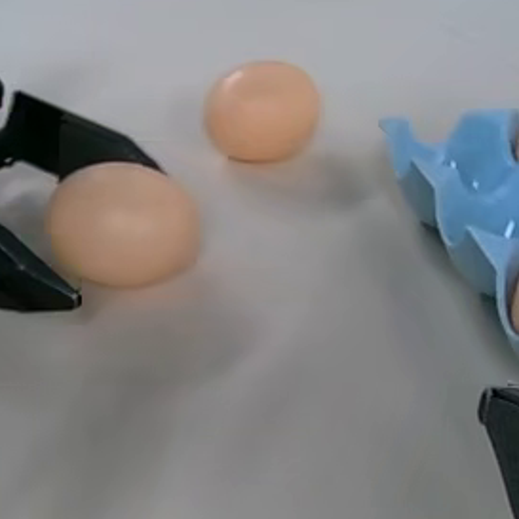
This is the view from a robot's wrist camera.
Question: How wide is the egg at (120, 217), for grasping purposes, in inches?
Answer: Approx. 2.0 inches.

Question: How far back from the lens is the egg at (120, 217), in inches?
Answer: Approx. 9.6 inches.

